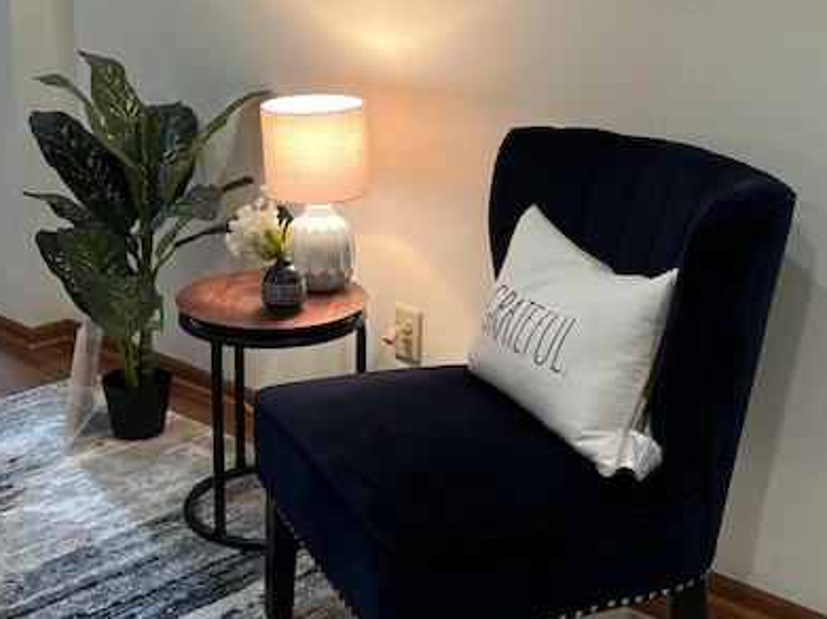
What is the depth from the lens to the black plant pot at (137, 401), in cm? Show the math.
Opposite edges: (119, 368), (119, 440)
Actual size across the line of sight ≈ 16.9 cm
Size in the image = 440 - 368 = 72 px
Focal length ≈ 1390 px
Distance = focal length * actual size / size in the image = 1390 * 16.9 / 72 = 326.3 cm
